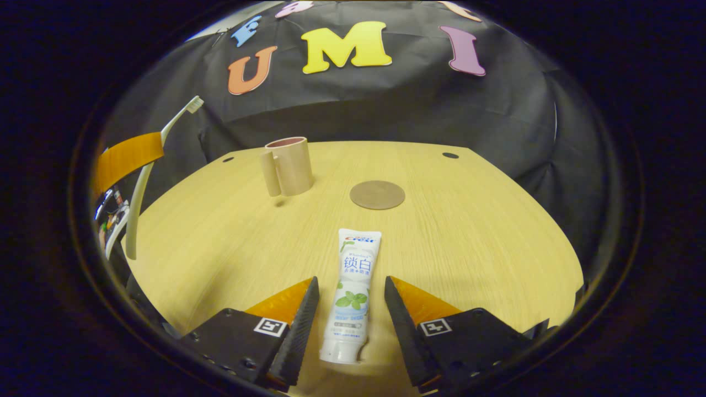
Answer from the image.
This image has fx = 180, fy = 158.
* **closest between the surface at (268, 105) and the cup @ (290, 165):** the cup @ (290, 165)
* **estimated depth of the wooden table @ (469, 231):** 8 in
* **the surface at (405, 266) depth:** 7 in
* **farther object (the round brown coaster @ (377, 194) | the white toothpaste tube @ (353, 287)):** the round brown coaster
* **which nearer the surface at (480, 94) vs the surface at (261, 273):** the surface at (261, 273)
* **nearer of the surface at (440, 90) and the surface at (481, 254):** the surface at (481, 254)
* **the surface at (216, 154) distance to camera:** 30 in
* **measured distance the surface at (405, 266) to the round brown coaster @ (377, 194):** 6 in
